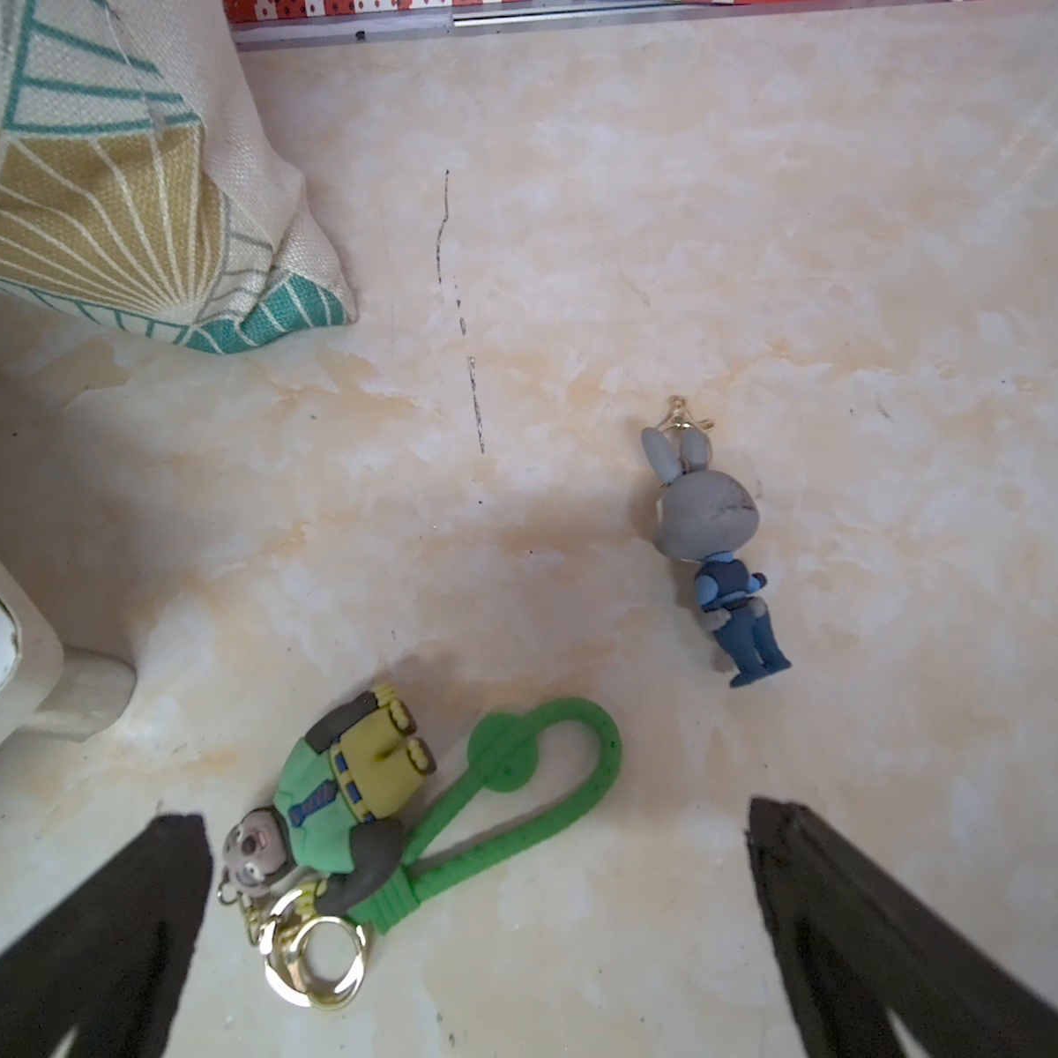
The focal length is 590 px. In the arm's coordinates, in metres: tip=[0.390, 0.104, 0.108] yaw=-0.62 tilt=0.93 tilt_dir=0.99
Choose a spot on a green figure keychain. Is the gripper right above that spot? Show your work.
Green figure keychain: pixel (284, 920)
Where the gripper would land: (493, 849)
Offset right in the picture ≈ -0.061 m
Offset up in the picture ≈ -0.018 m
Picture right, in the arm's axes = (cos(yaw), sin(yaw)) = (cos(-0.62), sin(-0.62)) = (0.814, -0.581)
Picture up, in the arm's axes = (-sin(yaw), cos(yaw)) = (0.581, 0.814)
Move = offset right × picture right + offset up × picture up = -0.061 × (0.814, -0.581) + (-0.018) × (0.581, 0.814) = (-0.060, 0.021) m
Target = tip + move = (0.390, 0.104) + (-0.060, 0.021) = (0.330, 0.125) m
Length of the move = √((-0.060)² + 0.021²) = 0.064 m
Lined up (within 0.02 m)? 0.064 ≥ 0.02, so no
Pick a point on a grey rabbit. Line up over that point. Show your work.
Grey rabbit: pixel (707, 509)
Where the gripper would land: (493, 849)
Offset right in the picture ≈ 0.070 m
Offset up in the picture ≈ 0.092 m
Picture right, in the arm's axes = (cos(yaw), sin(yaw)) = (cos(-0.62), sin(-0.62)) = (0.814, -0.581)
Picture up, in the arm's axes = (-sin(yaw), cos(yaw)) = (0.581, 0.814)
Move = offset right × picture right + offset up × picture up = 0.070 × (0.814, -0.581) + 0.092 × (0.581, 0.814) = (0.110, 0.034) m
Target = tip + move = (0.390, 0.104) + (0.110, 0.034) = (0.500, 0.138) m
Length of the move = √(0.110² + 0.034²) = 0.115 m
Lined up to begin with (within 0.02 m)? 0.115 ≥ 0.02, so no
